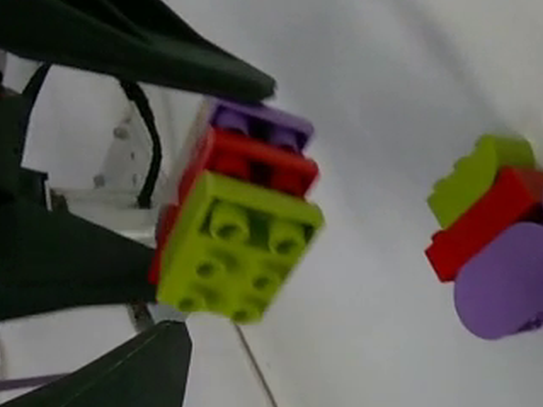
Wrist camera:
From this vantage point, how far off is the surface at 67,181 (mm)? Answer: 755 millimetres.
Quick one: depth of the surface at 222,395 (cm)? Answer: 51.3 centimetres.
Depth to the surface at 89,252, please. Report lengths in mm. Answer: 233 millimetres.
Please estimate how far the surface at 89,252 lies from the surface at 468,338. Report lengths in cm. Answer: 19.6 centimetres.
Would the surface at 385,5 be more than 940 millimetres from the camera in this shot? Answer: No.
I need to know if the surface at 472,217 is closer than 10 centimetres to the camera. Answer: No.
